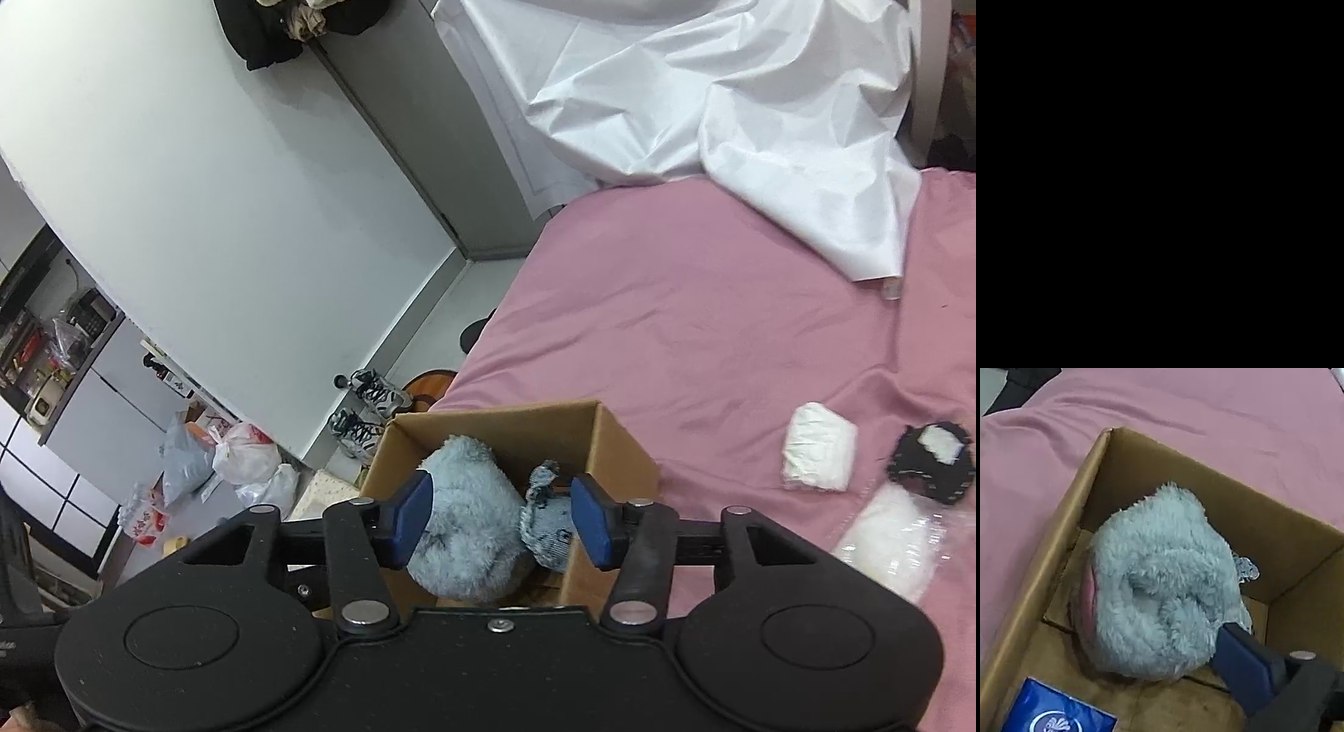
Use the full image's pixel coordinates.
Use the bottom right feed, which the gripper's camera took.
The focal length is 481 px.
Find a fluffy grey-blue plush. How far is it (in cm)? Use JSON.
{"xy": [1155, 594], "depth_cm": 22.5}
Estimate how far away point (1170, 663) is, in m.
0.219
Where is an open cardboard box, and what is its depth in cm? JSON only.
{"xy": [1229, 486], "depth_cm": 24.9}
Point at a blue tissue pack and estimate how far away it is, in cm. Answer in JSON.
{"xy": [1053, 730], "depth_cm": 21.7}
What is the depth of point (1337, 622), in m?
0.223
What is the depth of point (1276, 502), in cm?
24.5
